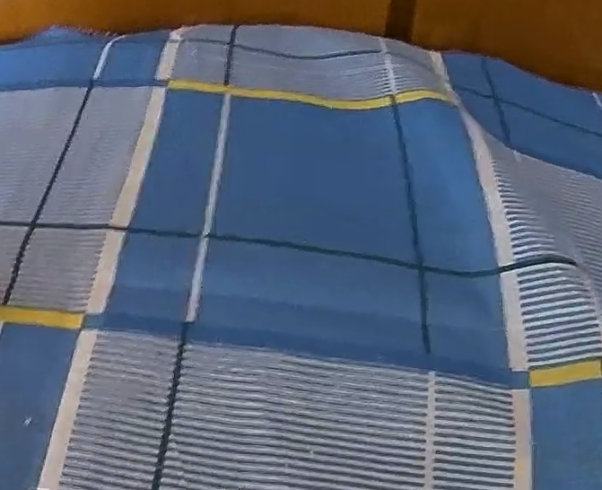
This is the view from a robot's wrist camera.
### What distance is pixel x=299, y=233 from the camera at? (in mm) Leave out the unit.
241

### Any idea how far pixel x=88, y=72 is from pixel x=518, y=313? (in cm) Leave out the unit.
26.5

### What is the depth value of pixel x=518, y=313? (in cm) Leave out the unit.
22.1

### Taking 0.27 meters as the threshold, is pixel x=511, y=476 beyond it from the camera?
no

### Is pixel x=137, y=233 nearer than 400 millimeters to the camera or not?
yes

